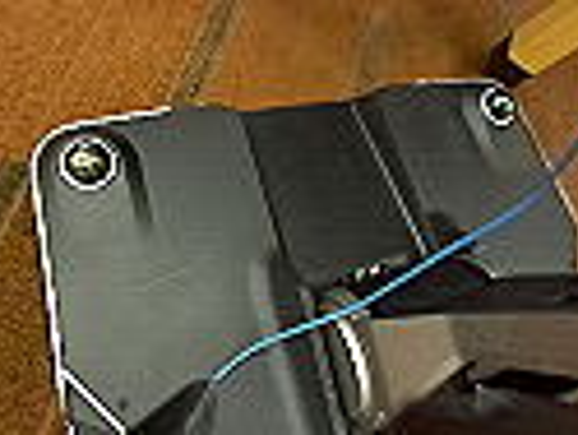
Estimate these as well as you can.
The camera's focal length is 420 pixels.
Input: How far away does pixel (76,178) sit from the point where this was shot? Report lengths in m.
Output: 0.405 m.
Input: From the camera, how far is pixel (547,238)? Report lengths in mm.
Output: 569 mm.
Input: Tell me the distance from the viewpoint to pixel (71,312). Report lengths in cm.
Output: 38.1 cm.
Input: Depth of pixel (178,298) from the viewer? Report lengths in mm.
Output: 404 mm.
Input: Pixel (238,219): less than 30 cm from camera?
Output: No.
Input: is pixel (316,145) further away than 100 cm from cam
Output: No.
